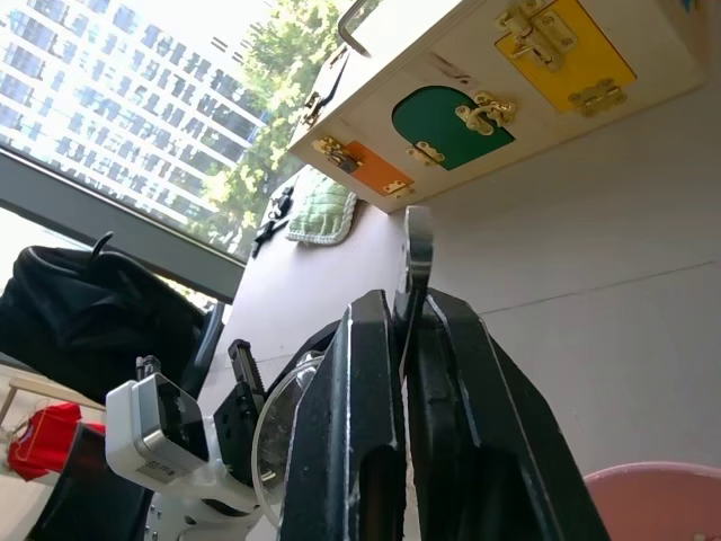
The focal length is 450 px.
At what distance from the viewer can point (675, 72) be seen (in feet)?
0.81

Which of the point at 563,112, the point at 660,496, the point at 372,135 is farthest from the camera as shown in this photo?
the point at 372,135

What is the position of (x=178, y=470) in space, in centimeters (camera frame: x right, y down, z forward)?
(-8.7, 9.5, 21.9)

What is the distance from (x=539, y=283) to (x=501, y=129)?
4.71 inches

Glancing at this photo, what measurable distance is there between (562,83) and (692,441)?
0.685ft

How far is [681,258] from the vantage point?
229 mm

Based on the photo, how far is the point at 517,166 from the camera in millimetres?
356

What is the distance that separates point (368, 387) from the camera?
0.06 metres

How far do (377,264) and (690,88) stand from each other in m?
0.30

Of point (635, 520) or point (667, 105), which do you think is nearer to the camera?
point (635, 520)

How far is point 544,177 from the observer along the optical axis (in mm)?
328

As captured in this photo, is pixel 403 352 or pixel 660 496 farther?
pixel 660 496

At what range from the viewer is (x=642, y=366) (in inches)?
8.74

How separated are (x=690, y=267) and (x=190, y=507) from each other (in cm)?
30.2

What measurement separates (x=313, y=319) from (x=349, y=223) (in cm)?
12.8

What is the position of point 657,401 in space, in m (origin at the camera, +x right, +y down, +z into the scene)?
(0.142, 0.059, 0.210)

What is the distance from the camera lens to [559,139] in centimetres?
32.4

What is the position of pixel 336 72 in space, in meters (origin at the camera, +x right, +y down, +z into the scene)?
(-0.017, -0.182, 0.398)

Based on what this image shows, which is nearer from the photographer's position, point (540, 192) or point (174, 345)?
point (540, 192)

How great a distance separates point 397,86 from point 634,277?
20.1cm

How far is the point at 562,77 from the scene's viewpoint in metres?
0.27

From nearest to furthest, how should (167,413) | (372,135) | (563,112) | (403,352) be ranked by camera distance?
(403,352) → (167,413) → (563,112) → (372,135)

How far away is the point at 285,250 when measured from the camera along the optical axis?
743mm
